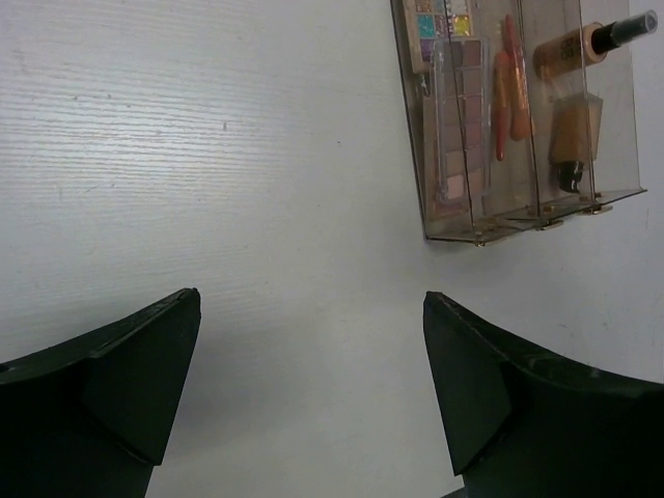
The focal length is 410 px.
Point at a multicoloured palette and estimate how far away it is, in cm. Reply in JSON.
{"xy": [432, 20], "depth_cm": 33.1}
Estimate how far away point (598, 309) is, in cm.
49.6
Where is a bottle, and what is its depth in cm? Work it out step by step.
Position in the image: (556, 57)
Opposite edges: (589, 25), (602, 60)
Size in pixels = sqrt((602 - 589)**2 + (60 - 25)**2) = 37 px
Actual size ~ 3.4 cm
Distance from the camera = focal length * actual size / size in pixels = 410 * 3.4 / 37 = 37.7 cm
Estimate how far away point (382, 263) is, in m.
0.35
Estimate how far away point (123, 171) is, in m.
0.26
